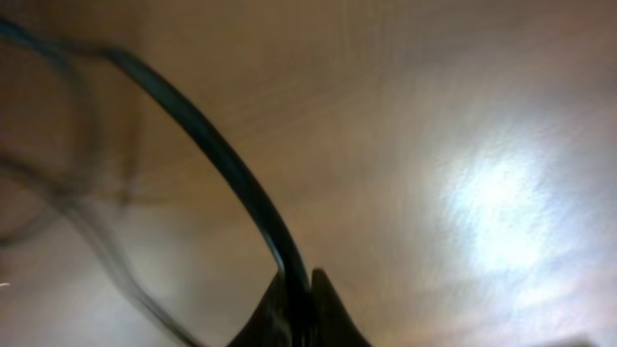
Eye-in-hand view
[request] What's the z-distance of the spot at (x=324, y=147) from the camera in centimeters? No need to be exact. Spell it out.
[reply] Twenty-five centimetres.
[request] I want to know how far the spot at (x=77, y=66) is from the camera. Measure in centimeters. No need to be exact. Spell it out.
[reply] Twenty-three centimetres.
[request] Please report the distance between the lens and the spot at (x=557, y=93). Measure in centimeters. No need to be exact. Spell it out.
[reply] Twenty-three centimetres.
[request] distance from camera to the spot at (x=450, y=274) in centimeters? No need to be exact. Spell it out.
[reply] Twenty-eight centimetres.
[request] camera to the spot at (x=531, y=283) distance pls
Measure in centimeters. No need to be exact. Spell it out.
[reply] Twenty-eight centimetres.
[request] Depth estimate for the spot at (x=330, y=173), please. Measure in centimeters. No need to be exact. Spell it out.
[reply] Twenty-five centimetres.
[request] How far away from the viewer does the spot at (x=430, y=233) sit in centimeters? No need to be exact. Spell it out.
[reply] Twenty-seven centimetres.
